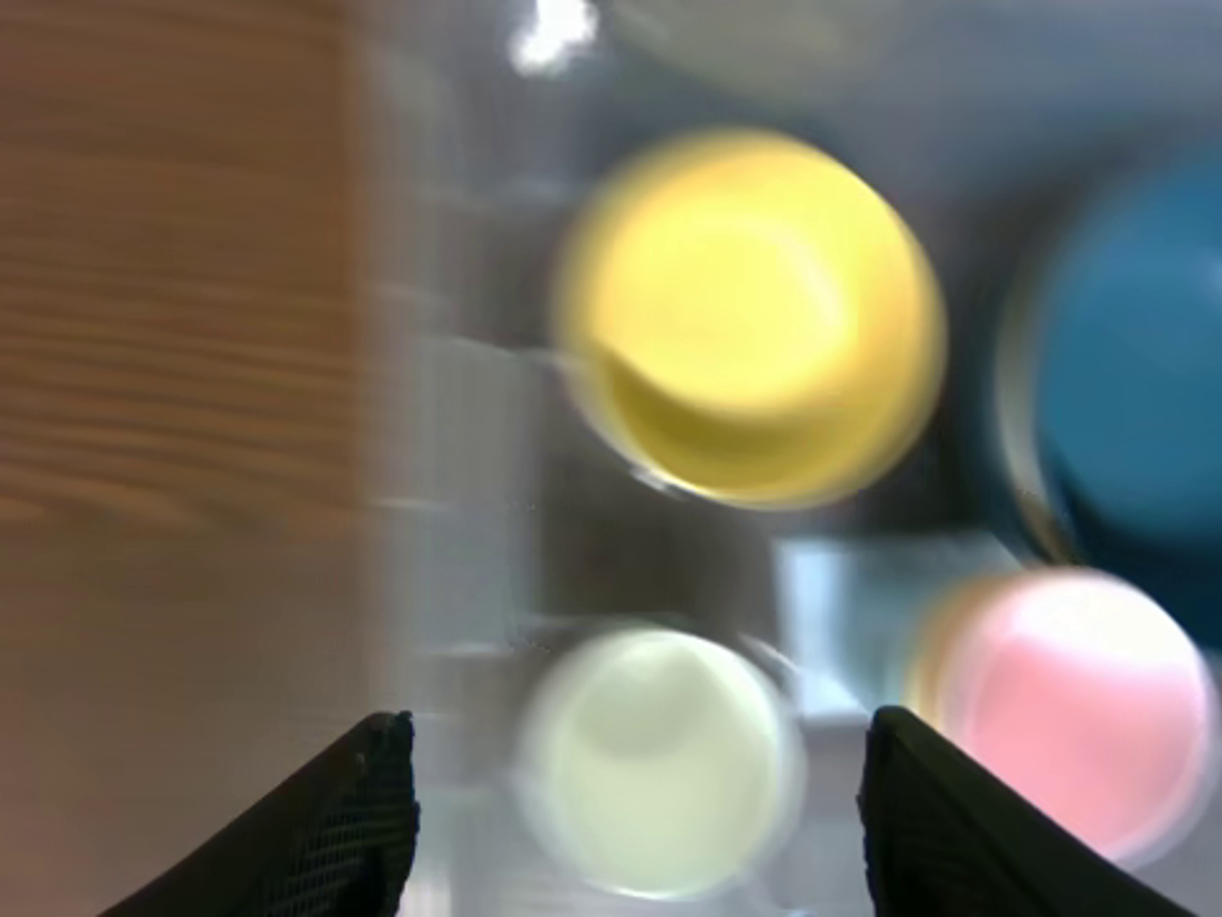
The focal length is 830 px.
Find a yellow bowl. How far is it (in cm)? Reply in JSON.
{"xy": [752, 329], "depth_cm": 31.5}
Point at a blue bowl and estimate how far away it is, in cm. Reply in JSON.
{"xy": [1220, 304], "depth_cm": 31.7}
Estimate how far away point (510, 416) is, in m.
0.335
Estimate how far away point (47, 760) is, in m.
0.317
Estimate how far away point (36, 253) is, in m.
0.322
